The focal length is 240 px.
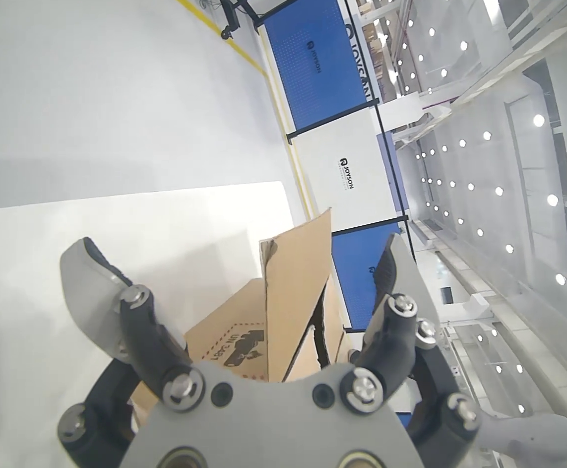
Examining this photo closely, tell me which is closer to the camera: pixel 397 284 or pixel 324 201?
pixel 397 284

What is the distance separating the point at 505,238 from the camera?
214.97 inches

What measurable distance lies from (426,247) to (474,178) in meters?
2.06

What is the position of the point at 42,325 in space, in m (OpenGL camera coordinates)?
(-0.194, -0.074, -0.174)

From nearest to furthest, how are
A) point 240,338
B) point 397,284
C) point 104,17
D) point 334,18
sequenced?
point 397,284 < point 240,338 < point 104,17 < point 334,18

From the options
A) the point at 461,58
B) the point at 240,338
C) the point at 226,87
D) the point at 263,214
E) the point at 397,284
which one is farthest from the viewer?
the point at 461,58

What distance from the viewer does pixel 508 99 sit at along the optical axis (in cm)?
427.0

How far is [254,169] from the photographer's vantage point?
6.929ft

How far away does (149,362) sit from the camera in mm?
64

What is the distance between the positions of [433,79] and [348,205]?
4776 mm

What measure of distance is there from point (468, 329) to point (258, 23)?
7217mm

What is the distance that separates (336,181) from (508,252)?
538.3cm

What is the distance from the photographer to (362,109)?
2712mm

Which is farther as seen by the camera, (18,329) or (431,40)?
(431,40)

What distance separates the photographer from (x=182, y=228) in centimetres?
33.9

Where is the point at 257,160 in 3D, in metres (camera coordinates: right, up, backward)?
(-0.245, 0.683, -2.187)

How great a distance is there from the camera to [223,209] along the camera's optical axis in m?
0.44

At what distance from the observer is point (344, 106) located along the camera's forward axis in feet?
9.17

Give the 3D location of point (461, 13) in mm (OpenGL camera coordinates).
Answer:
(3257, 3998, -3924)

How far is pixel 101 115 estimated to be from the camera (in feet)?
2.93

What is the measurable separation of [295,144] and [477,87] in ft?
13.68

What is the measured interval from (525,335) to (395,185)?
494.6 cm

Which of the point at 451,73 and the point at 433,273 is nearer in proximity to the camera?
the point at 451,73
